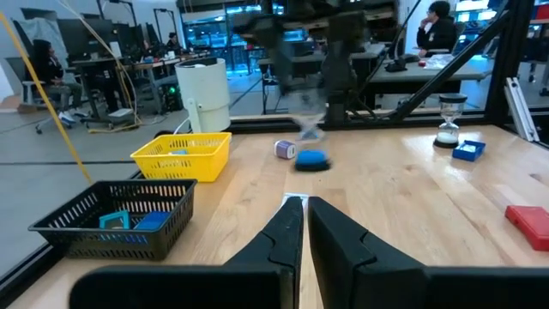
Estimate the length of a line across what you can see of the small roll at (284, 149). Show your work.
Real size ~ 4.4 cm
Edges: (273, 146), (295, 152)
Apparent size = sqrt((295 - 273)**2 + (152 - 146)**2) = 23 px
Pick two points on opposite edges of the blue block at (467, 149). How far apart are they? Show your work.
Real size ~ 4.2 cm
Edges: (457, 147), (482, 153)
Apparent size = sqrt((482 - 457)**2 + (153 - 147)**2) = 26 px
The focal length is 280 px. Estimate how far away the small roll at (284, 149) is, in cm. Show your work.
Distance = focal length * real size / apparent size = 280 * 4.4 / 23 = 53.6 cm
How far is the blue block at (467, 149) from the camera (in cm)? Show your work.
Distance = focal length * real size / apparent size = 280 * 4.2 / 26 = 45.2 cm
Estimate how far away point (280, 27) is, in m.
0.30
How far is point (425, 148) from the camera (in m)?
0.54
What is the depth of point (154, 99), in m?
3.72
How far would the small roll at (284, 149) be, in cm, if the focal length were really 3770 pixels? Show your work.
Distance = focal length * real size / apparent size = 3770 * 4.4 / 23 = 721.2 cm
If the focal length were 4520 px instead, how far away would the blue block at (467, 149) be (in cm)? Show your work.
Distance = focal length * real size / apparent size = 4520 * 4.2 / 26 = 730.2 cm
